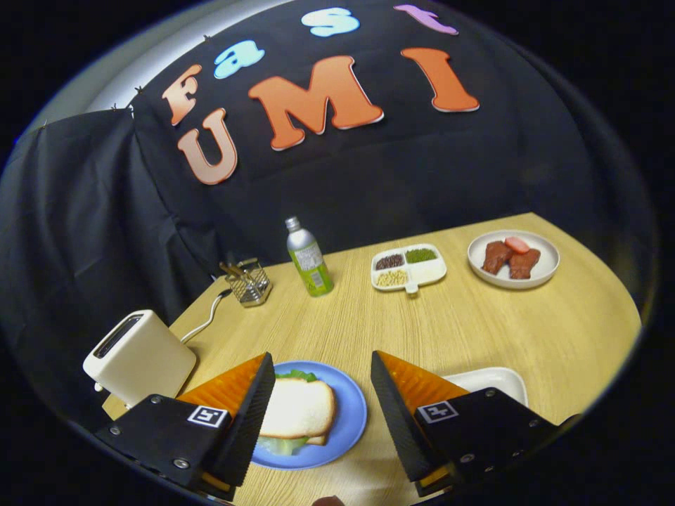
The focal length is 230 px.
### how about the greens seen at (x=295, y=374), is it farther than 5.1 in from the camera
Yes.

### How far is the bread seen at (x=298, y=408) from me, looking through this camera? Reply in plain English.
8.4 in from the camera.

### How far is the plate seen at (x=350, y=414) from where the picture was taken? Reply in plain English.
It's 8.0 in away.

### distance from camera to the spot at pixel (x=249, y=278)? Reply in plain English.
Its depth is about 21.3 in.

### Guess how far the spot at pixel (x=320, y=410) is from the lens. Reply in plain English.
Approximately 8.3 in.

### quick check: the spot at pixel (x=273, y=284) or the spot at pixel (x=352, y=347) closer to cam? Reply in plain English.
That would be the spot at pixel (x=352, y=347).

